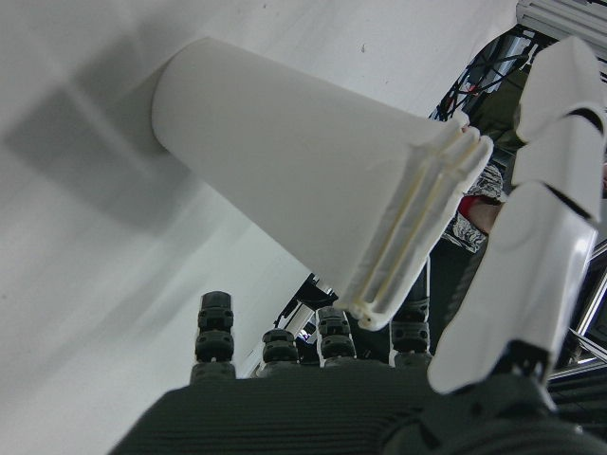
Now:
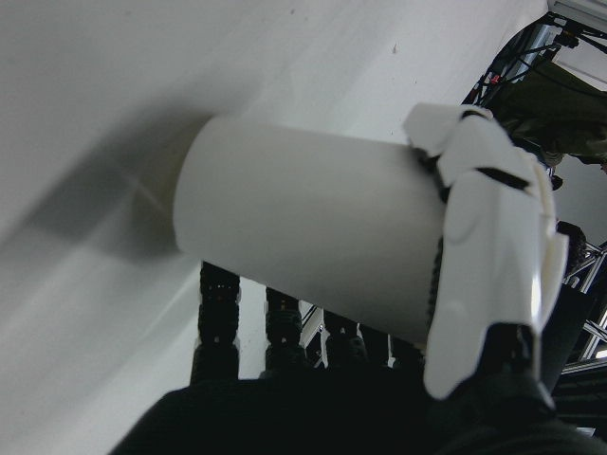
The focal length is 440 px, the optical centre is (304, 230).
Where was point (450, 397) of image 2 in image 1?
on the gripper
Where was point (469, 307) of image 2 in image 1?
moved
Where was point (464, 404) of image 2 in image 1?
on the gripper
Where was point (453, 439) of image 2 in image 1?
on the gripper
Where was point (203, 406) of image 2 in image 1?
on the gripper
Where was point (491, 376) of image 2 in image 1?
on the gripper
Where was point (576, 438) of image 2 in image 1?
on the gripper
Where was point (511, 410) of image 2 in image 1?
on the gripper
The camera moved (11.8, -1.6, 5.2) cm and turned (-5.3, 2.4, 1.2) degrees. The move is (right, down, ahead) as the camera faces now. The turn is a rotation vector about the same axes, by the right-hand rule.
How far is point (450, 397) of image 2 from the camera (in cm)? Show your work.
In image 1: it moves with the camera, so can't triangulate
Depth by eye ≈ 9.9 cm
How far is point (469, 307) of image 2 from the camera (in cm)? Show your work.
In image 1: it moved, so can't triangulate
Depth by eye ≈ 10.5 cm
